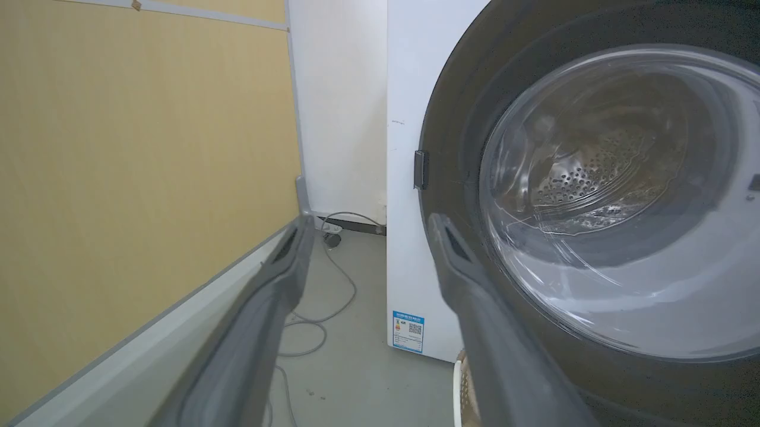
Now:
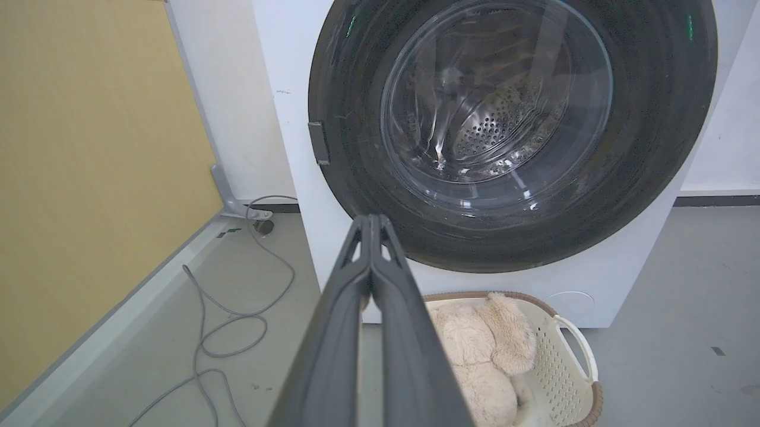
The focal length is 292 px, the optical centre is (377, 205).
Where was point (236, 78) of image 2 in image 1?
[333, 103]
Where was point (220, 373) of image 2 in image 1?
[281, 372]
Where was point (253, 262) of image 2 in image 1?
[319, 271]
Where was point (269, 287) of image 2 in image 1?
[332, 299]
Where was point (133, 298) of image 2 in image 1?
[214, 284]
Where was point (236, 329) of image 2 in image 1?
[297, 332]
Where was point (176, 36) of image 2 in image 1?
[291, 62]
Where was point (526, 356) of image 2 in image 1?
out of view
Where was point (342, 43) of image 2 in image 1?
[463, 87]
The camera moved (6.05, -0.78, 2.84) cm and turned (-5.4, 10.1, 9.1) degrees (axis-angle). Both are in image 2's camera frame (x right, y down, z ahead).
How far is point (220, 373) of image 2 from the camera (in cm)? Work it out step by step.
In image 1: (281, 372)
Lens distortion: small
Corrected for the turn = (281, 372) rotated by (5.4, -10.1, -9.1) degrees = (254, 364)
Disparity in x = 254 − 220 = 34 px
Pixels from centre = 254 − 377 = -123 px
Depth = (focal length × move right − pixels from centre × move ahead) / disparity = (292 × 6.05 − (-123) × 2.84) / 34 = (1766.6 − (-349.32)) / 34 = 2115.92 / 34 = 62.2 cm
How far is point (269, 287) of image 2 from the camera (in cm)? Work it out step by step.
In image 1: (332, 299)
Lens distortion: small
Corrected for the turn = (332, 299) rotated by (5.4, -10.1, -9.1) degrees = (293, 283)
Disparity in x = 293 − 269 = 24 px
Pixels from centre = 293 − 377 = -84 px
Depth = (focal length × move right − pixels from centre × move ahead) / disparity = (292 × 6.05 − (-84) × 2.84) / 24 = (1766.6 − (-238.56)) / 24 = 2005.16 / 24 = 83.5 cm
